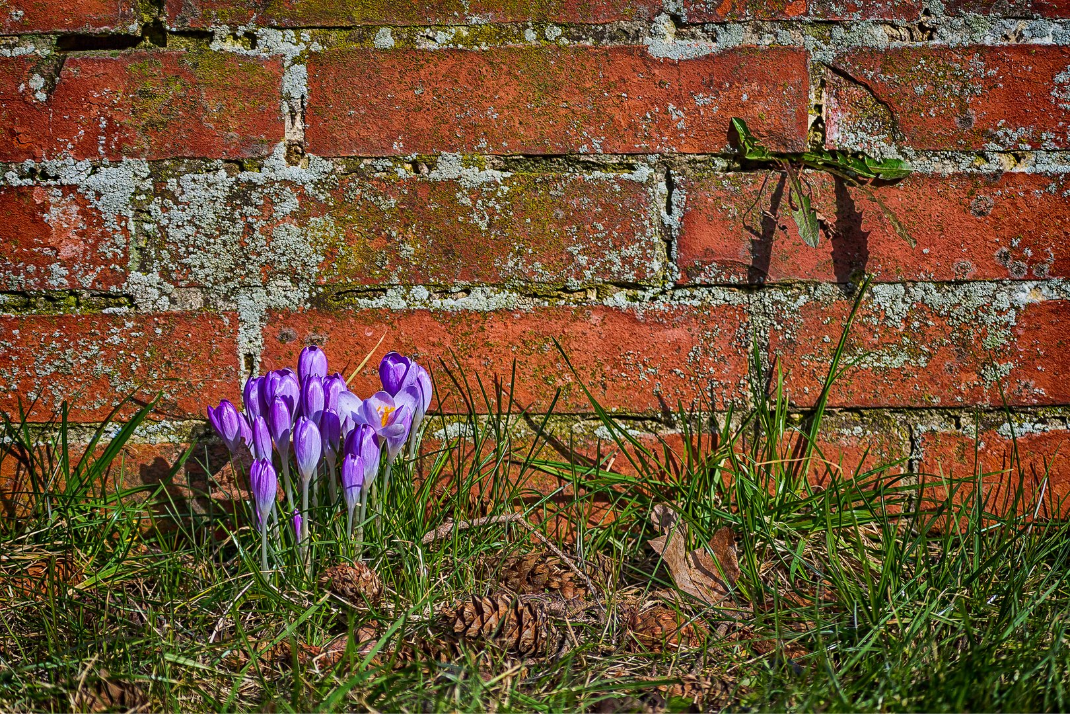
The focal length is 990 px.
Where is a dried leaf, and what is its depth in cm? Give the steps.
Location: (693, 561)
Opposite edges: (650, 513), (728, 593)
Apparent size = √((728 − 650)² + (593 − 513)²) = 112 px
Physical size ≈ 4.8 cm
Distance = focal length × physical size ÷ apparent size = 990 × 4.8 ÷ 112 = 42.4 cm
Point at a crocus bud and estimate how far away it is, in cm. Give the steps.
Location: (307, 447)
Opposite edges: (306, 416), (307, 480)
Apparent size = √((307 − 306)² + (480 − 416)²) = 64 px
Physical size ≈ 2.5 cm
Distance = focal length × physical size ÷ apparent size = 990 × 2.5 ÷ 64 = 38.7 cm
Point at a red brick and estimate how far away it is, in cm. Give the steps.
Location: (431, 229)
Opposite edges: (162, 229), (658, 233)
Apparent size = √((658 − 162)² + (233 − 229)²) = 496 px
Physical size ≈ 23.0 cm
Distance = focal length × physical size ÷ apparent size = 990 × 23.0 ÷ 496 = 45.9 cm
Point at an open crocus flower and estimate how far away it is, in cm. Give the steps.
Location: (388, 421)
Opposite edges: (374, 393), (400, 449)
Apparent size = √((400 − 374)² + (449 − 393)²) = 62 px
Physical size ≈ 2.5 cm
Distance = focal length × physical size ÷ apparent size = 990 × 2.5 ÷ 62 = 39.9 cm
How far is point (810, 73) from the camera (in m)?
0.456
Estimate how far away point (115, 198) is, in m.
0.453
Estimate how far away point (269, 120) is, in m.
0.454
